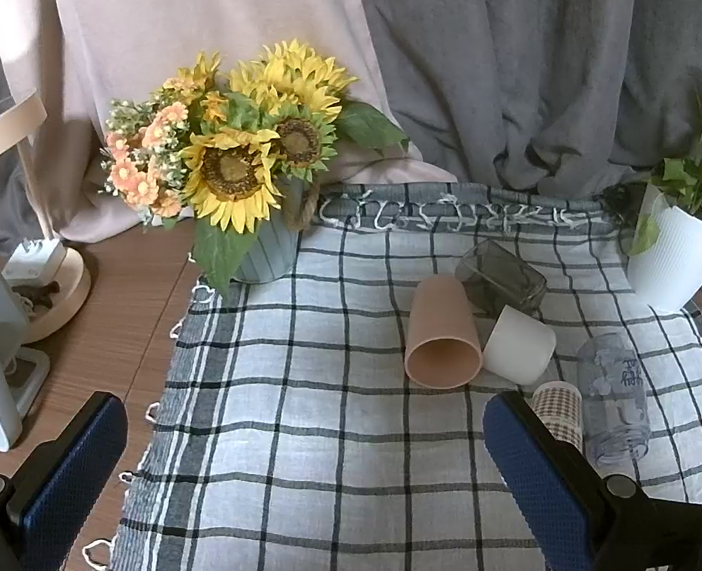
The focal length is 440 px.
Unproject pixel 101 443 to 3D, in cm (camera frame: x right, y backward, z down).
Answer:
(-5.8, -8.6, 3.8)

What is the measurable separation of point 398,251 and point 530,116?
262mm

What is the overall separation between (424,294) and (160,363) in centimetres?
30.2

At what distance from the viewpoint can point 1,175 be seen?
0.60 m

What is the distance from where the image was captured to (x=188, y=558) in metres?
0.30

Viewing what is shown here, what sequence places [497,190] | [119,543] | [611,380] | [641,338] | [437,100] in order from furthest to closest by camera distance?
1. [497,190]
2. [437,100]
3. [641,338]
4. [611,380]
5. [119,543]

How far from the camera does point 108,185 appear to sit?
0.35m

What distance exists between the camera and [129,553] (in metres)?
0.29

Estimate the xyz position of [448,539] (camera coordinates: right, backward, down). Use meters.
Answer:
(0.086, -0.315, 0.212)

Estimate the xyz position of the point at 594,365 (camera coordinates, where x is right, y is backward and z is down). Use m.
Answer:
(0.239, -0.374, 0.078)

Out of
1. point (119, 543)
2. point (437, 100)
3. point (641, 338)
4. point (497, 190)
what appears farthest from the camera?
point (497, 190)

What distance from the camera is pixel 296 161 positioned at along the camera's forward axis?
36.8 cm

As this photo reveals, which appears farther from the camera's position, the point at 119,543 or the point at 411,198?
the point at 411,198

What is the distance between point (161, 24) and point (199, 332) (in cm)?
37.4

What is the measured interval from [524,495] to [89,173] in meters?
0.76

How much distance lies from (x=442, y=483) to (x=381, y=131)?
39.1 cm

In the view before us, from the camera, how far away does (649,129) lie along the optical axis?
1.678 feet

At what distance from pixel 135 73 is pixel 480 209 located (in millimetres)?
502

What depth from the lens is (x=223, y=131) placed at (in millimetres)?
339

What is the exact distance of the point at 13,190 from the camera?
61.2 centimetres

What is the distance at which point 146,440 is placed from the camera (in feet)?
1.26

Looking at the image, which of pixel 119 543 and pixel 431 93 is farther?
pixel 431 93

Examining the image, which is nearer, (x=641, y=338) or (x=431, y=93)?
(x=641, y=338)
